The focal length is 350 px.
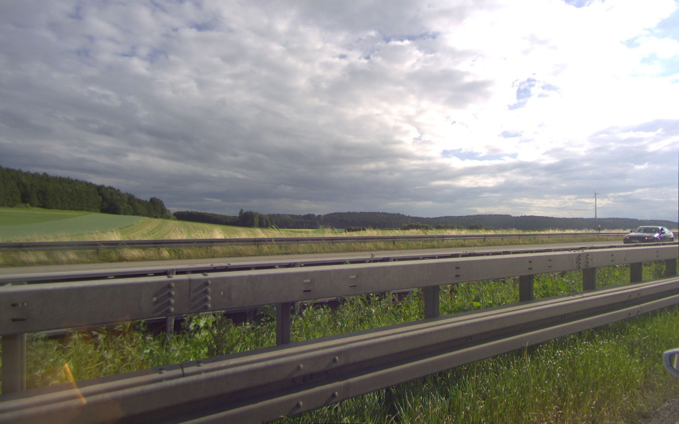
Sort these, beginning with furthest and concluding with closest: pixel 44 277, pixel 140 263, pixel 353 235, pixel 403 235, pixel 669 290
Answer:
1. pixel 403 235
2. pixel 353 235
3. pixel 140 263
4. pixel 44 277
5. pixel 669 290

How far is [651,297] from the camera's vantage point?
14.1 ft

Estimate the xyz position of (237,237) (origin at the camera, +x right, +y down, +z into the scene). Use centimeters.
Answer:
(-462, 96, 1545)

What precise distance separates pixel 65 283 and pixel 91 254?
17.3 feet

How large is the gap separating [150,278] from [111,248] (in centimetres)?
571

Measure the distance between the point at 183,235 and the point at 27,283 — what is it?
7123 mm

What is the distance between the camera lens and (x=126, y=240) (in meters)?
13.3

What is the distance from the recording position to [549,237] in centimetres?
2784

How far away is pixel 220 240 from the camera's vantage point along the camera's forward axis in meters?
15.1

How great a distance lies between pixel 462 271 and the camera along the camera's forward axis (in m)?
10.9

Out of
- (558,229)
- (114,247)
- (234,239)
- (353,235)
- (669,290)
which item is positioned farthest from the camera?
(558,229)

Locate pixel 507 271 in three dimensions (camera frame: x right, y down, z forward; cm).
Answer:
(151, 50, 318)

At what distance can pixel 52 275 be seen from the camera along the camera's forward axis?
9.09 metres

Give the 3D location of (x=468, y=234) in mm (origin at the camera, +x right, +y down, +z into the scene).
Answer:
(8413, 1292, 23262)

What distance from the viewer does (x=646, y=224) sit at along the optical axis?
87.3 ft

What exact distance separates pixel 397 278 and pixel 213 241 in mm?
8747

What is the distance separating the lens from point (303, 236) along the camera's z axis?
17.0 metres

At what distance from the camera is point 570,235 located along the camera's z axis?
97.5 ft

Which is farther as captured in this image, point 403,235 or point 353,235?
point 403,235

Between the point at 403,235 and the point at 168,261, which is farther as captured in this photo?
the point at 403,235

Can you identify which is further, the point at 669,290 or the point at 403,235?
the point at 403,235

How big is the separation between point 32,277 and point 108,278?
1.93 meters

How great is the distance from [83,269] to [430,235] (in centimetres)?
1730
